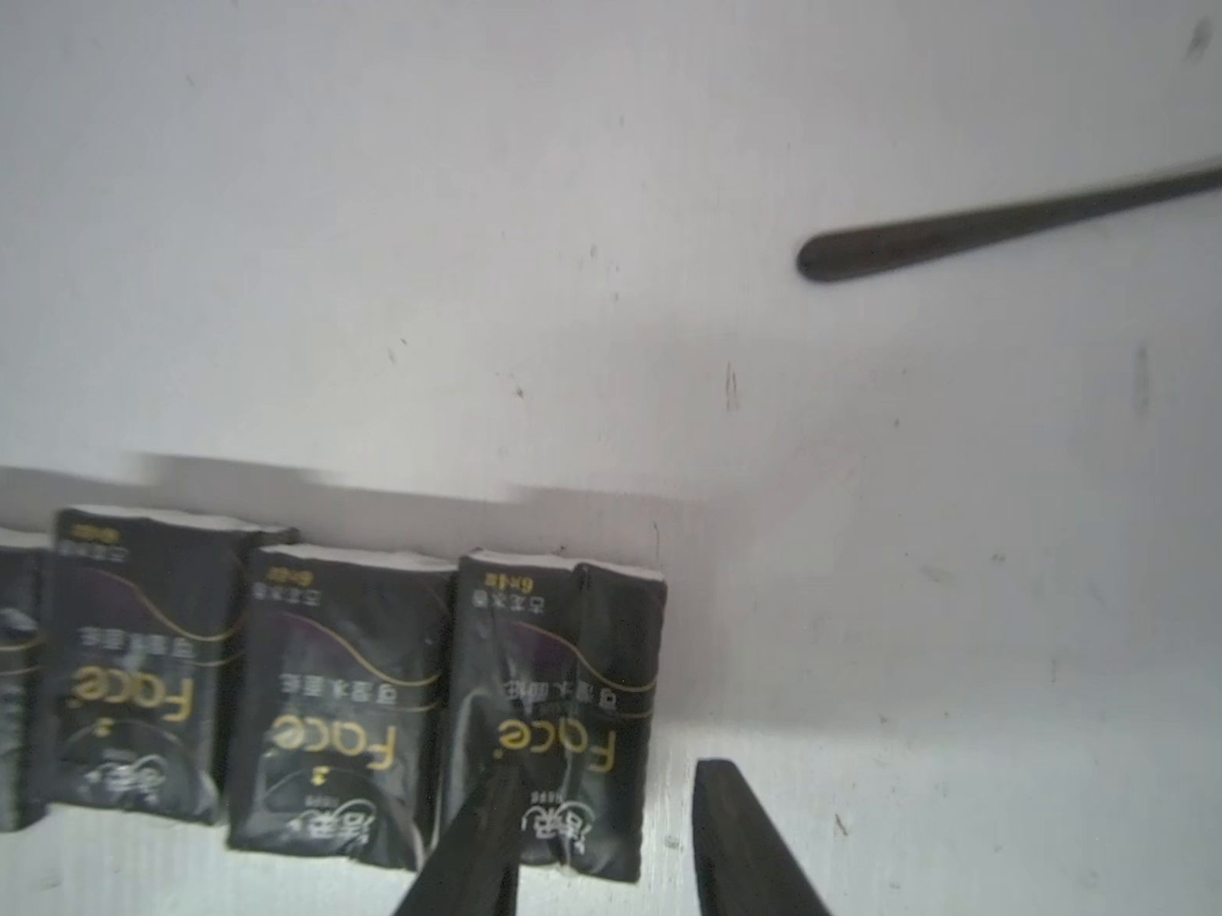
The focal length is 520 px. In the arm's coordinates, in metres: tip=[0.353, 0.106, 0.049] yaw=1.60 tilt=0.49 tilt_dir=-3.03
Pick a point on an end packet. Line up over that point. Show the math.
End packet: at (564, 708)
Spot straight below the gripper: (587, 750)
Offset right in the picture ≈ -0.005 m
Offset up in the picture ≈ 0.008 m
Picture right, in the arm's axes = (cos(yaw), sin(yaw)) = (cos(1.60), sin(1.60)) = (-0.029, 1.000)
Picture up, in the arm's axes = (-sin(yaw), cos(yaw)) = (-1.000, -0.029)
Move = offset right * picture right + offset up * picture up = -0.005 * (-0.029, 1.000) + 0.008 * (-1.000, -0.029) = (-0.008, -0.005) m
New position = tip + move = (0.353, 0.106) + (-0.008, -0.005) = (0.345, 0.101) m
Distance to move = sqrt((-0.008)^2 + (-0.005)^2) = 0.009 m
Lined up before moving (within 0.02 m)? 0.009 < 0.02, so yes
